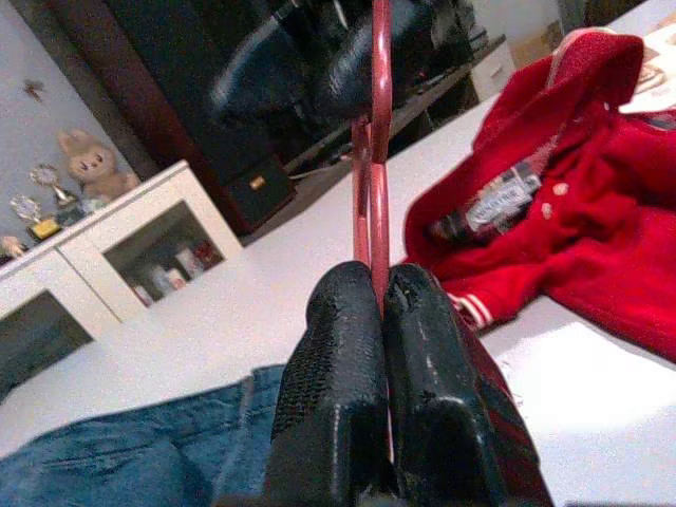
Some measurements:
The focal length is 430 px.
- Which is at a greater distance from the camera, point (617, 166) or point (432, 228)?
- Point (432, 228)
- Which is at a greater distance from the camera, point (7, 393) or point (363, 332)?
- Point (7, 393)
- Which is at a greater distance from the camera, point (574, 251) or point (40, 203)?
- Point (40, 203)
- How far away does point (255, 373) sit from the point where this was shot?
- 33.4 centimeters
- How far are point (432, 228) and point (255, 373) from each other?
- 20.5 centimeters
